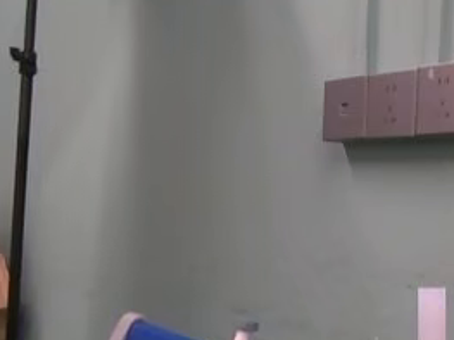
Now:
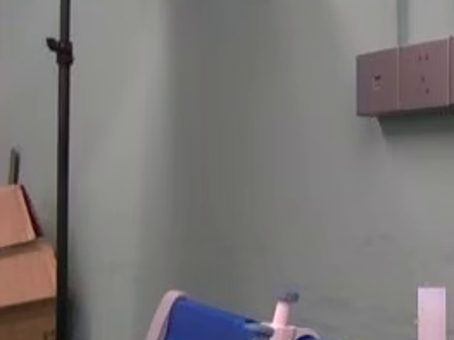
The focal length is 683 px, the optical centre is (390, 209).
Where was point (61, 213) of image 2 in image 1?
[16, 224]
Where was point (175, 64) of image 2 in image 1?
[141, 78]
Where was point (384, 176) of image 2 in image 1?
[347, 202]
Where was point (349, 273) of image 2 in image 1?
[309, 296]
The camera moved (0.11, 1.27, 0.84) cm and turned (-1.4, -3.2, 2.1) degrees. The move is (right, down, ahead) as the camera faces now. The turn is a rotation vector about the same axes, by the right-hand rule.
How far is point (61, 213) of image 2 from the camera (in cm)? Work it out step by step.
Match in image 1: (16, 224)
Lens distortion: small
Without the rotation = (16, 224) rotated by (1.4, 3.2, -2.1) degrees = (65, 220)
Disparity in y = 220 - 213 = 7 px, too small to triangulate
Depth ~ 119.1 cm
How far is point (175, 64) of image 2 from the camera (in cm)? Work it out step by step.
Match in image 1: (141, 78)
Lens distortion: small
Without the rotation = (141, 78) rotated by (1.4, 3.2, -2.1) degrees = (177, 72)
Disparity in y = 72 - 64 = 8 px, too small to triangulate
Depth ~ 141.0 cm
